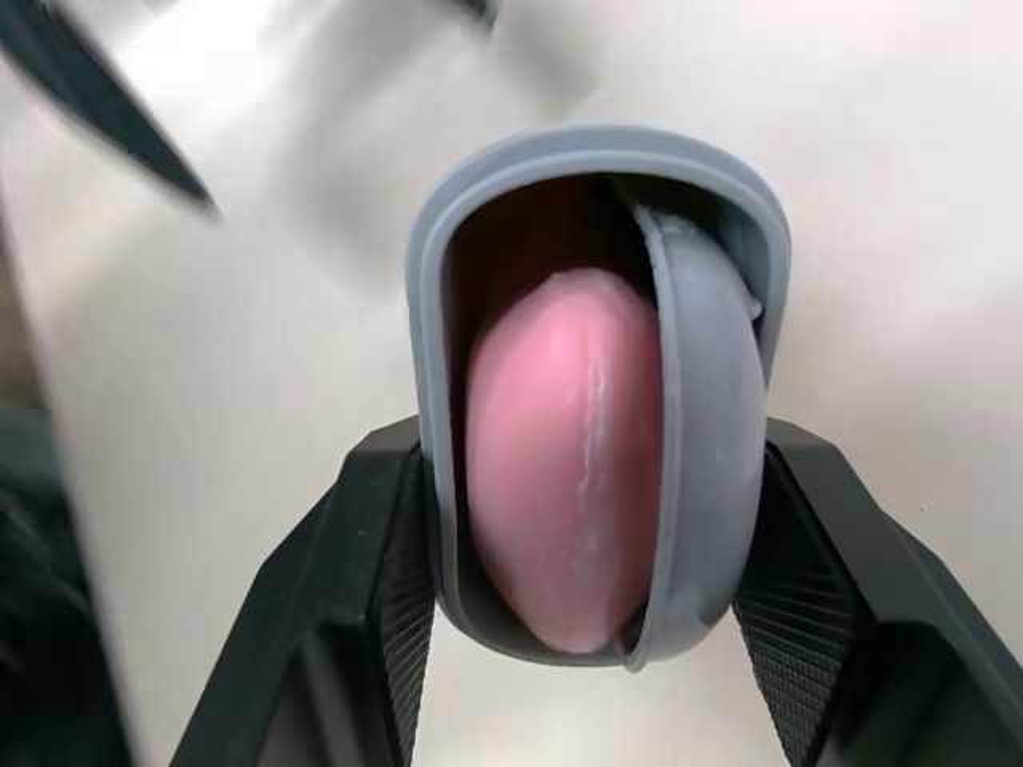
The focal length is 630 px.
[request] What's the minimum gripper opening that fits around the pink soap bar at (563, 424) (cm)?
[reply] 2.0 centimeters
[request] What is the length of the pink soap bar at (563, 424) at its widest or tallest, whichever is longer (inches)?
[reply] 1.6 inches
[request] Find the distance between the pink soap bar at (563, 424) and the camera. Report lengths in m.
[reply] 0.059 meters
